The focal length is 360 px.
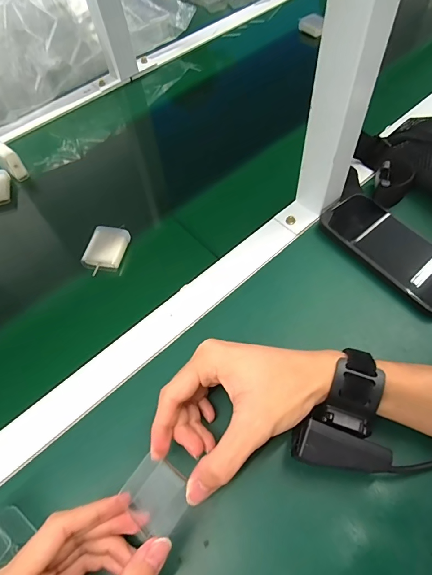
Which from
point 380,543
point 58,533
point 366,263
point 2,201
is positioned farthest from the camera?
point 2,201

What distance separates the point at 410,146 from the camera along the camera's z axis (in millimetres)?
438

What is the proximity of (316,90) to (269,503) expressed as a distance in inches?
14.13

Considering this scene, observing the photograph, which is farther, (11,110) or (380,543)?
(11,110)

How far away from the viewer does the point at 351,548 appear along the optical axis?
27.1 cm

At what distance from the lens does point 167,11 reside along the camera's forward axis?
648mm

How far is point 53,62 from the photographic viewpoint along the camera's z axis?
0.575m

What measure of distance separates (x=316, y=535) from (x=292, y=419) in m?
0.097

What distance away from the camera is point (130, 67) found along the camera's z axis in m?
0.624

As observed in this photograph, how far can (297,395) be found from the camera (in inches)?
10.25

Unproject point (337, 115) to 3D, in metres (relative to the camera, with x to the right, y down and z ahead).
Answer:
(0.113, -0.160, 0.331)

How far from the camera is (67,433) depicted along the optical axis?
1.051 ft

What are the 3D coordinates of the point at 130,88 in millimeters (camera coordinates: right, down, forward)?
(-156, -367, 658)

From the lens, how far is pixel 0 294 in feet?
5.743

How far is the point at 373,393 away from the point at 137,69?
2.116 feet

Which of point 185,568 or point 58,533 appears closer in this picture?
point 58,533

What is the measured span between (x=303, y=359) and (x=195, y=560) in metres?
0.173

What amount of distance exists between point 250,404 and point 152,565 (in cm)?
11.3

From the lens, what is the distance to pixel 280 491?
0.950ft

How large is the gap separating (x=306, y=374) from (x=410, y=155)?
1.072 feet

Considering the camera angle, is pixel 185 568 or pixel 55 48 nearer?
pixel 185 568

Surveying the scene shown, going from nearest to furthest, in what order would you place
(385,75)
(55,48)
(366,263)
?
1. (366,263)
2. (55,48)
3. (385,75)

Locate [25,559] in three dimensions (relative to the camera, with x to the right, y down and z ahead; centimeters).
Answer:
(-11.4, 16.4, 22.2)
